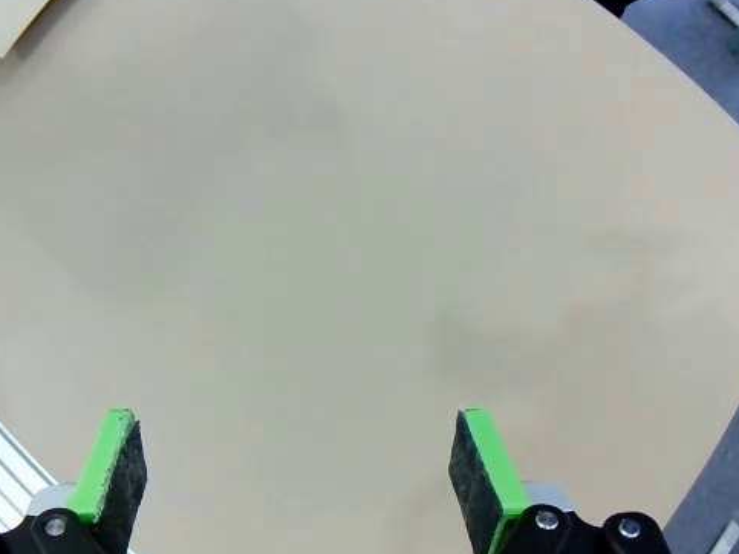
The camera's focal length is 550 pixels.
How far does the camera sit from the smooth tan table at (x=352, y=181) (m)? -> approximately 0.40 metres
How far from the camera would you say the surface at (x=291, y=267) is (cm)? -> approximately 39 centimetres
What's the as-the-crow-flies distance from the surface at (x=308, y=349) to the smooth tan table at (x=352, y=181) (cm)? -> approximately 13 centimetres
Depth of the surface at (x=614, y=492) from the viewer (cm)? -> approximately 38 centimetres
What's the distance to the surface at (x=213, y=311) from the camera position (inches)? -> approximately 15 inches
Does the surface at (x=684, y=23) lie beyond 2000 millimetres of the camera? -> no
